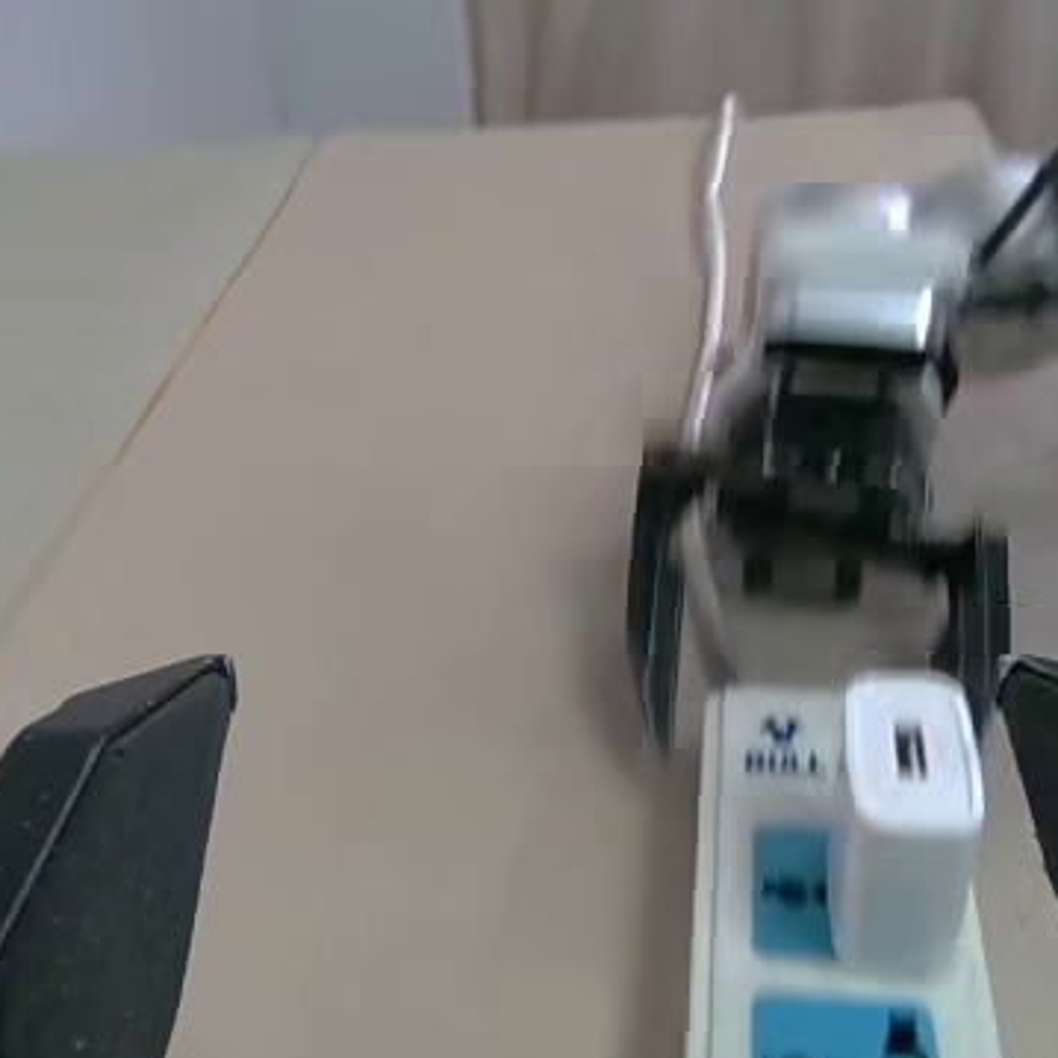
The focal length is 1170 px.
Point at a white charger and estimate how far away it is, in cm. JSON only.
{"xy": [903, 864], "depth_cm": 20.9}
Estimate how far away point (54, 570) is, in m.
0.41
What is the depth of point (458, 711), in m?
0.34
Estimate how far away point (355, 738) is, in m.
0.34
